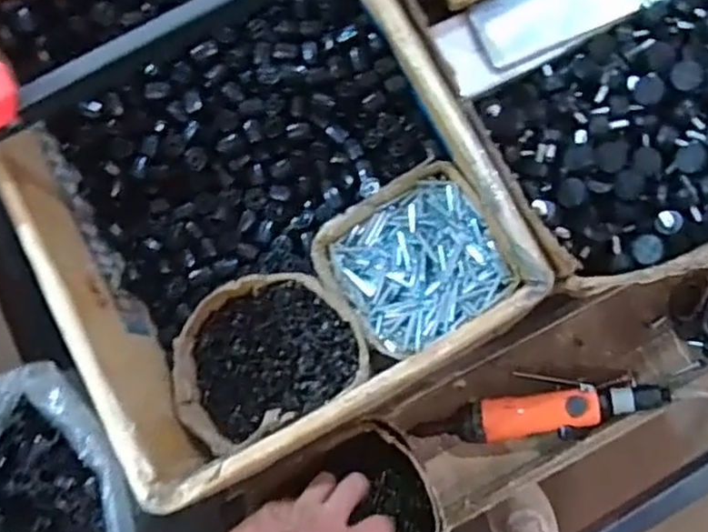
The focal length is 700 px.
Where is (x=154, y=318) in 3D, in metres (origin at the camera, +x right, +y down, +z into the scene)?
(-0.184, 0.048, 0.696)

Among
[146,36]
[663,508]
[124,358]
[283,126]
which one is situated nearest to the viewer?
[663,508]

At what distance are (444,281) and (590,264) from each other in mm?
134

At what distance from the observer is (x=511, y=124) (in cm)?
61.5

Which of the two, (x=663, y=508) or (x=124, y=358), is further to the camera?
(x=124, y=358)

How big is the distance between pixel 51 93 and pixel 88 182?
0.585 feet

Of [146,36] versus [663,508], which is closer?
[663,508]

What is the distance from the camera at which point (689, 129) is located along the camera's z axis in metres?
0.599

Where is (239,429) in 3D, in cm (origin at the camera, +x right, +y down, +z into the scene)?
(-9.9, 14.5, 66.2)

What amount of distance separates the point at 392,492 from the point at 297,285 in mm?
215

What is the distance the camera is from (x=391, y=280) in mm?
663

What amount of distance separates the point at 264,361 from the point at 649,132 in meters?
0.413

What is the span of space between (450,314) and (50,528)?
0.349 meters

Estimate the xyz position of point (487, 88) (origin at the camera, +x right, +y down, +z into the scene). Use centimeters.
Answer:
(13.1, -17.3, 66.2)

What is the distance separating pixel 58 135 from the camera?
71.5 cm

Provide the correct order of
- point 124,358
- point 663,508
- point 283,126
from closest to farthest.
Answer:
1. point 663,508
2. point 124,358
3. point 283,126

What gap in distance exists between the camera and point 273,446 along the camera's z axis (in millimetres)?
533

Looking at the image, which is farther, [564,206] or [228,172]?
[228,172]

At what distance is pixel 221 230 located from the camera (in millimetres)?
690

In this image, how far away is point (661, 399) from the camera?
0.654 m

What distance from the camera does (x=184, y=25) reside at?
0.563m

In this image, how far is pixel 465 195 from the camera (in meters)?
0.651

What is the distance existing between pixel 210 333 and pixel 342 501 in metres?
0.197
